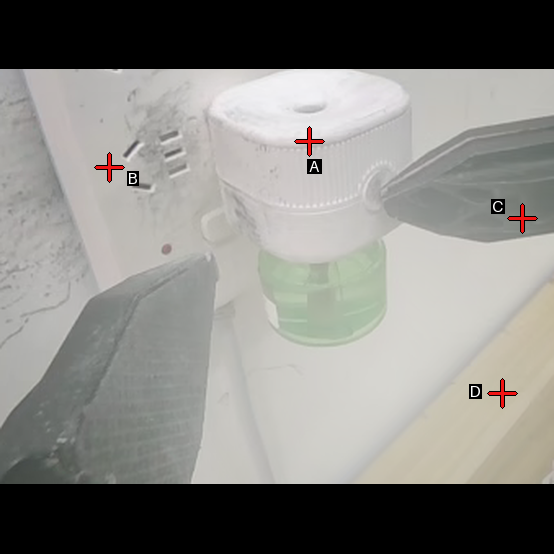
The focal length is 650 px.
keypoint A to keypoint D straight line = 294mm
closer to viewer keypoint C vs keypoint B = keypoint C
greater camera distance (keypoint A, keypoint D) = keypoint D
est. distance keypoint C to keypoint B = 121mm
